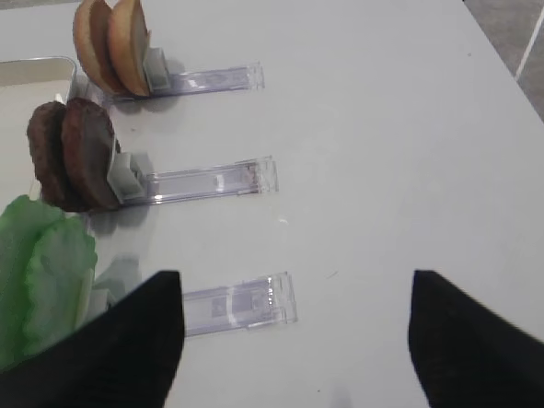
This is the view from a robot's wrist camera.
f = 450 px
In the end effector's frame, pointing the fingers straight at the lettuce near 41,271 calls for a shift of 0.140 m to the left and 0.057 m down.
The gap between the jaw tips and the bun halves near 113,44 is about 0.383 m.
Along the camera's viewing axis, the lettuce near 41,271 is 0.251 m out.
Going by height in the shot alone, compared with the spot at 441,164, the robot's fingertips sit lower.
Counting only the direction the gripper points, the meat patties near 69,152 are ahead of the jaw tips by 0.214 m.
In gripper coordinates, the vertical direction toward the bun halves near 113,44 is up.
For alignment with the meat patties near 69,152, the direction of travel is left.
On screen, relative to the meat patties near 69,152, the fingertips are lower.
